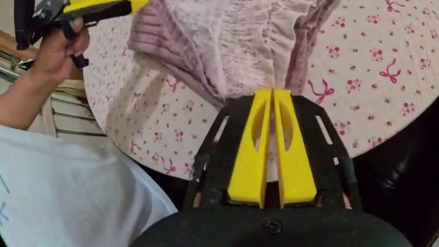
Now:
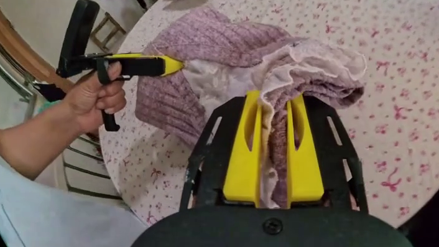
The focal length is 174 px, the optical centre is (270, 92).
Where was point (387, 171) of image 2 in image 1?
[384, 61]
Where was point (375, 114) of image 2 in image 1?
[365, 5]
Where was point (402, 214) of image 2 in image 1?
[407, 111]
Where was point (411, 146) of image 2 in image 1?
[407, 38]
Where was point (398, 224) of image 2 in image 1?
[403, 123]
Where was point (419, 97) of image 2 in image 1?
out of view
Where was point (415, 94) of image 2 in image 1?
out of view
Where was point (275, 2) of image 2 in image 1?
out of view
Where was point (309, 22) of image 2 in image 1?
out of view
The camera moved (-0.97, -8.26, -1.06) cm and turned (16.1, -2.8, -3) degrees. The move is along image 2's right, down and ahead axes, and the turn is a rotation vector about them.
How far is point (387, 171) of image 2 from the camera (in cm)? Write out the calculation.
Same point in image 1: (384, 61)
Lens distortion: too large to triangulate
Estimated depth: about 18.2 cm
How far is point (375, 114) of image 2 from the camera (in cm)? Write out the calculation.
Same point in image 1: (365, 5)
Lens distortion: too large to triangulate
Estimated depth: about 22.2 cm
